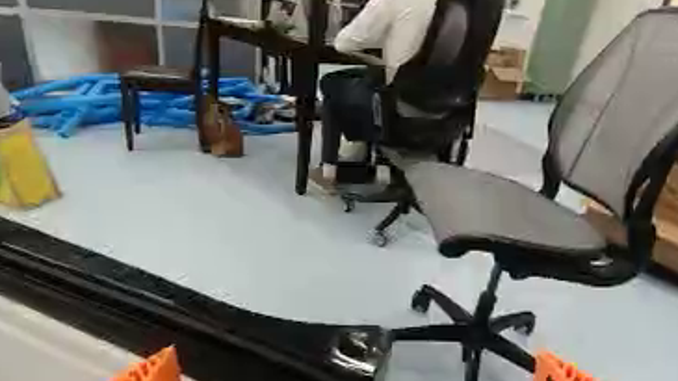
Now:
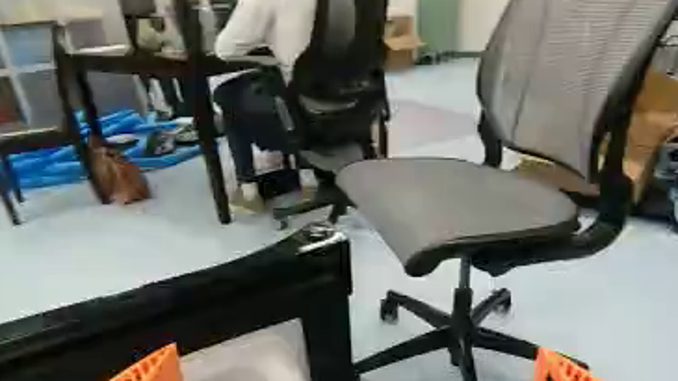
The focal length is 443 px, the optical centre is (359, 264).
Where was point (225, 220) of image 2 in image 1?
[301, 191]
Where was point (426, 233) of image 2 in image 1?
[467, 225]
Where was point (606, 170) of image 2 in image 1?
[636, 213]
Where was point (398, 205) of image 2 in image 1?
[449, 201]
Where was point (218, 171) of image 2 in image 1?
[306, 149]
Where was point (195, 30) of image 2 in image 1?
[322, 21]
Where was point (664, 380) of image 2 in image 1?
out of view
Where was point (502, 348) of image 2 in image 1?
[510, 356]
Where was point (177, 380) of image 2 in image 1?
moved
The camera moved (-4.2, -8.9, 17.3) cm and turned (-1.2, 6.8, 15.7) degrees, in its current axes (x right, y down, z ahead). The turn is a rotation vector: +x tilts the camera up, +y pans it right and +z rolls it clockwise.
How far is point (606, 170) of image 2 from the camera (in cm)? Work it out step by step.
Match in image 1: (636, 213)
Lens distortion: small
With the camera's turn undone = (636, 213) rotated by (1.2, -6.8, -15.7) degrees = (546, 145)
Shift in x = 546 - 606 = -60 px
Pixels from centre = 546 - 359 = 187 px
Depth = (focal length * move right - pixels from centre * move ahead) / shift = (443 * (-4.2) - 187 * 17.3) / (-60) = (-1860.6 - 3235.1) / (-60) = -5095.7 / (-60) = 84.9 cm
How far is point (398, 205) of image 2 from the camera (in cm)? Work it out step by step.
Match in image 1: (449, 201)
Lens distortion: small
With the camera's turn undone = (449, 201) rotated by (1.2, -6.8, -15.7) degrees = (375, 178)
Shift in y = 178 - 205 = -27 px
Pixels from centre = 178 - 264 = -86 px
Depth = (focal length * move down - pixels from centre * move ahead) / shift = (443 * (-8.9) - (-86) * 17.3) / (-27) = (-3942.7 - (-1487.8)) / (-27) = -2454.9 / (-27) = 90.9 cm
